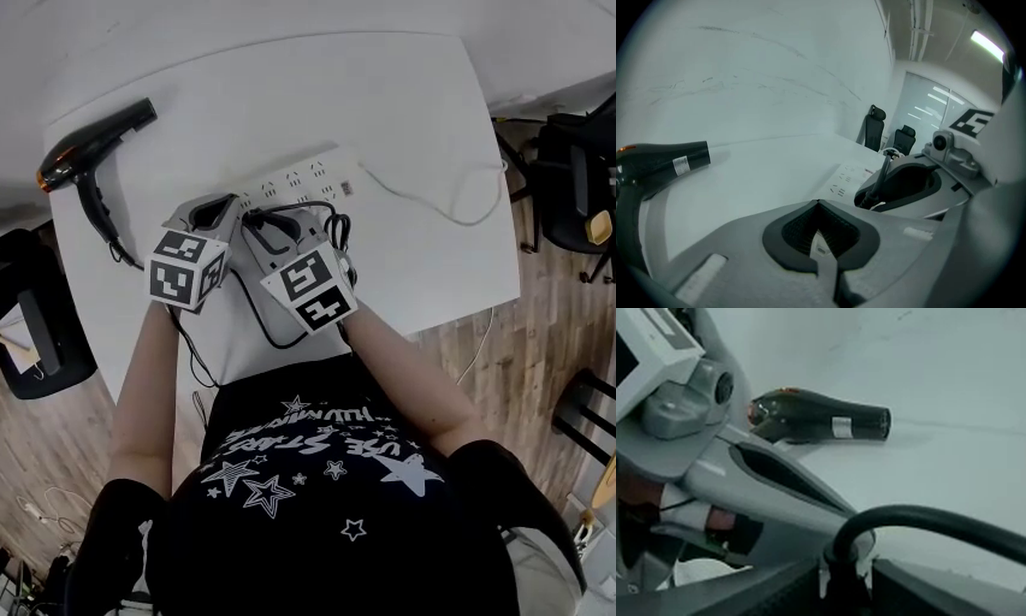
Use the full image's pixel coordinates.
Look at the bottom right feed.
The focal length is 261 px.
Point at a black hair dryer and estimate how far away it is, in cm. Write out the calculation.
Position in the image: (821, 418)
Opposite edges: (820, 395), (820, 442)
Span in the image = 442 - 395 = 47 px
Physical span: about 6.8 cm
Distance from the camera = focal length * physical span / span in the image = 261 * 6.8 / 47 = 37.8 cm
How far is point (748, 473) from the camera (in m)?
0.114
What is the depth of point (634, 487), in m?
0.085
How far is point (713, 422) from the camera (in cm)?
13.1
